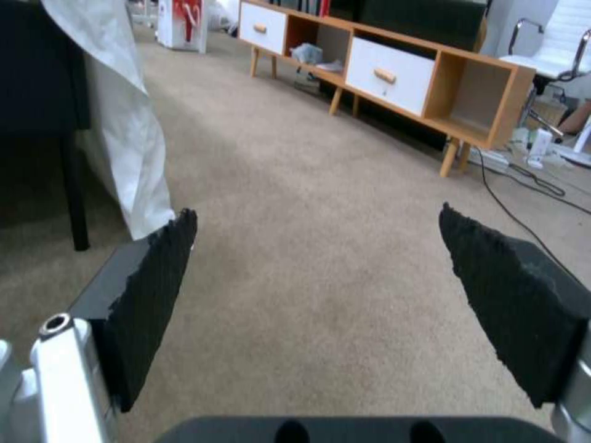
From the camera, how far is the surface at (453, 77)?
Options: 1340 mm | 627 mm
1340 mm
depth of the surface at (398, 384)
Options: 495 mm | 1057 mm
495 mm
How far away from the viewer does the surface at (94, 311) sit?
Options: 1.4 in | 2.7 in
2.7 in
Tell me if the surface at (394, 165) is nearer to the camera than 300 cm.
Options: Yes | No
Yes
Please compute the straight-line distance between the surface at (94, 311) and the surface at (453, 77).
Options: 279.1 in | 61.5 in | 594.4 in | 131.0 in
61.5 in
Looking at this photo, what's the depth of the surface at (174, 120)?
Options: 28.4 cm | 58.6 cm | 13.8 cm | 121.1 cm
121.1 cm
